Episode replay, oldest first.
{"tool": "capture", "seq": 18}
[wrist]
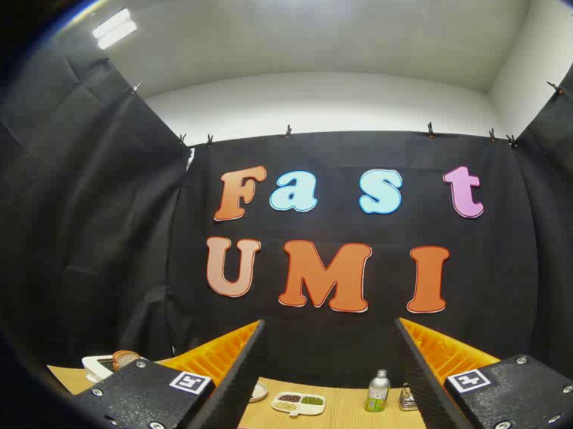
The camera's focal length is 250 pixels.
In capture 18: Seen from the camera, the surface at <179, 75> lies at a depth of 2.41 m.
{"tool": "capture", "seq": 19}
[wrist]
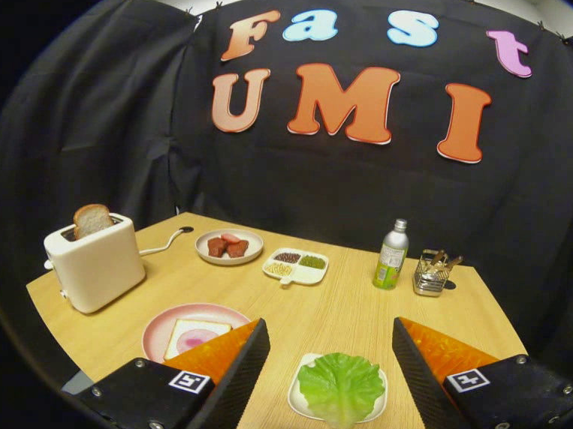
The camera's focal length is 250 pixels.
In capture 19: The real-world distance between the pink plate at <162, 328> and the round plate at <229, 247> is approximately 0.39 m.
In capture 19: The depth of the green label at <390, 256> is 0.53 m.
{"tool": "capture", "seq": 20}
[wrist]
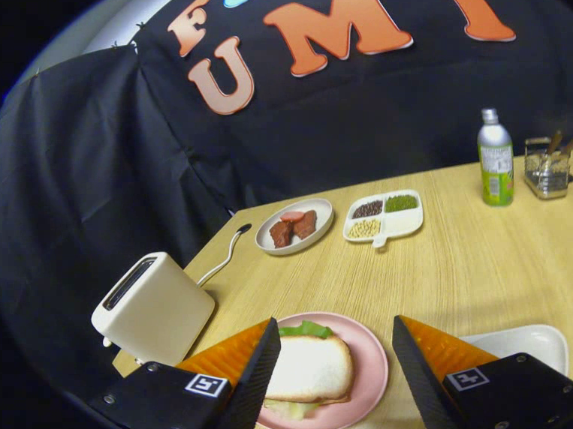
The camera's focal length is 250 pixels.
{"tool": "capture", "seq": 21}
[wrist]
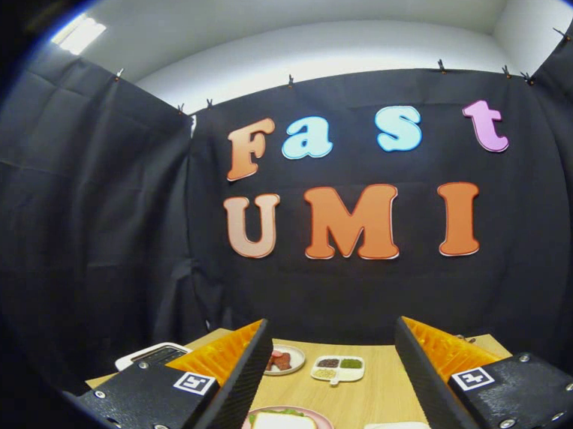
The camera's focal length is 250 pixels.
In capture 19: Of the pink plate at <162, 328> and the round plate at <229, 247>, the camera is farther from the round plate.
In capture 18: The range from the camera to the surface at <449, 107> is 1.76 m.
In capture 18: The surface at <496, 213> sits 0.81 m from the camera.
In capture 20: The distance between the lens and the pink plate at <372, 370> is 0.20 m.
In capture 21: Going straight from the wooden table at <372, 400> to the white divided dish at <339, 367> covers 0.19 m.
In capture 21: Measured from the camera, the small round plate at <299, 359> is 0.69 m away.
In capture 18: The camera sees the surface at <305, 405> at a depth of 0.54 m.
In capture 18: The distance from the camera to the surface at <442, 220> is 0.90 m.
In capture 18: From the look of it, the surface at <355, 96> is 1.98 m from the camera.
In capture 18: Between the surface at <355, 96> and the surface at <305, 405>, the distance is 2.49 m.
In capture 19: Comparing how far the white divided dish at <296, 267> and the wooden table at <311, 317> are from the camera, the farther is the white divided dish.
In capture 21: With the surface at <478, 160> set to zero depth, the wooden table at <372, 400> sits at -0.31 m.
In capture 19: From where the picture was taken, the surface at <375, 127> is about 0.73 m away.
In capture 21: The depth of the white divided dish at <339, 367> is 0.60 m.
